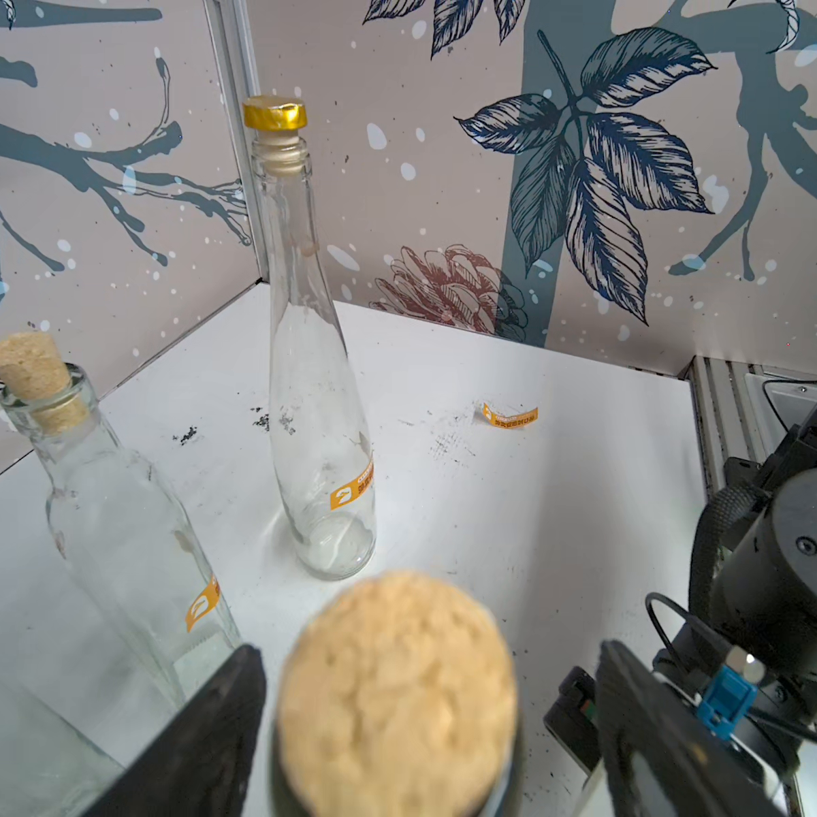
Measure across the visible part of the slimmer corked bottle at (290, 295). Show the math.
True size: about 33.2 cm
Edges: (252, 97), (346, 576)
Size in pixels = sqrt((346 - 252)^2 + (576 - 97)^2) = 488 px
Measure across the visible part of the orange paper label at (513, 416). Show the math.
True size: about 6.4 cm
Edges: (482, 414), (535, 419)
Size in pixels = sqrt((535 - 482)^2 + (419 - 414)^2) = 53 px
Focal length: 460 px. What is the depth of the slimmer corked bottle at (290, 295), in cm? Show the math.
Depth = focal length * true size / size in pixels = 460 * 33.2 / 488 = 31.3 cm
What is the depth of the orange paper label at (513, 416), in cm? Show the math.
Depth = focal length * true size / size in pixels = 460 * 6.4 / 53 = 55.5 cm
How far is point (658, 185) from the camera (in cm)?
56.5
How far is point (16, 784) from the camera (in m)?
0.201
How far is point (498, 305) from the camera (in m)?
0.748
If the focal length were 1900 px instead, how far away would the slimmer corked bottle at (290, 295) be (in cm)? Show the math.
Depth = focal length * true size / size in pixels = 1900 * 33.2 / 488 = 129.3 cm
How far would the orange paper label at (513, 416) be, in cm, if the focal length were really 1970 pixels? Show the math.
Depth = focal length * true size / size in pixels = 1970 * 6.4 / 53 = 237.9 cm
